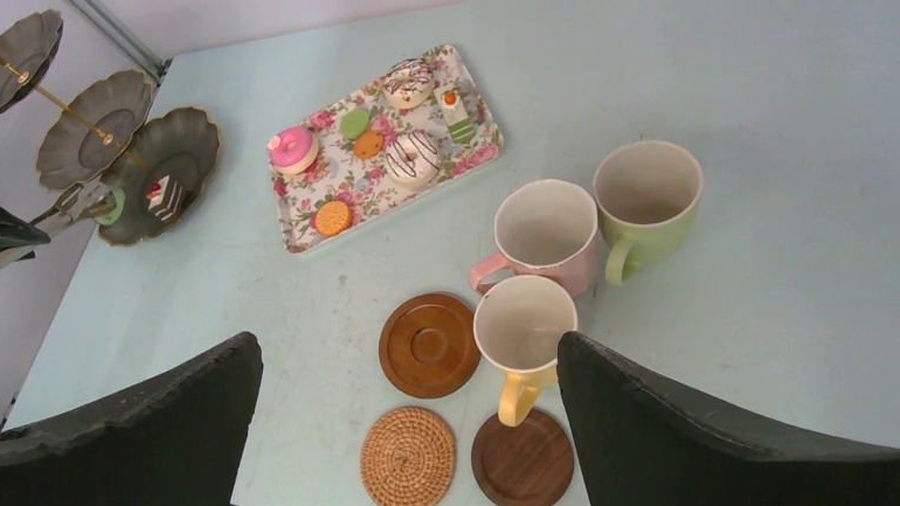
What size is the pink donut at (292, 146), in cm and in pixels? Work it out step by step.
Real size ~ 6.7 cm
Edge pixels: (273, 163), (314, 137)
Apparent size = sqrt((314 - 273)**2 + (163 - 137)**2) = 49 px
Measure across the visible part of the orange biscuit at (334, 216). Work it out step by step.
Real size ~ 5.0 cm
Edge pixels: (315, 228), (350, 208)
Apparent size = sqrt((350 - 315)**2 + (228 - 208)**2) = 40 px
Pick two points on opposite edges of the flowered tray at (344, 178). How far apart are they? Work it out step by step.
Real size ~ 30.1 cm
Edge pixels: (277, 202), (480, 94)
Apparent size = sqrt((480 - 277)**2 + (202 - 94)**2) = 230 px
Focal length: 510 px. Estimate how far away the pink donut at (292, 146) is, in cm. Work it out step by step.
Distance from the camera = focal length * real size / apparent size = 510 * 6.7 / 49 = 69.7 cm
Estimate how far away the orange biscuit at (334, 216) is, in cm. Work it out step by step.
Distance from the camera = focal length * real size / apparent size = 510 * 5.0 / 40 = 63.8 cm
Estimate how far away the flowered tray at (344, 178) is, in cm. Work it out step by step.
Distance from the camera = focal length * real size / apparent size = 510 * 30.1 / 230 = 66.7 cm
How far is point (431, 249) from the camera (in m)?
0.57
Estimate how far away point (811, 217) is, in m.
0.44
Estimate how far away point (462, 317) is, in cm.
51.3
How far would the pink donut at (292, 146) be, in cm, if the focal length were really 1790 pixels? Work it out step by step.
Distance from the camera = focal length * real size / apparent size = 1790 * 6.7 / 49 = 244.8 cm
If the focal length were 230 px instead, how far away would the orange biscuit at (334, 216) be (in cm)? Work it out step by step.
Distance from the camera = focal length * real size / apparent size = 230 * 5.0 / 40 = 28.8 cm
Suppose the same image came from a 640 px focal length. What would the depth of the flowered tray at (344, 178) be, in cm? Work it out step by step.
Distance from the camera = focal length * real size / apparent size = 640 * 30.1 / 230 = 83.8 cm
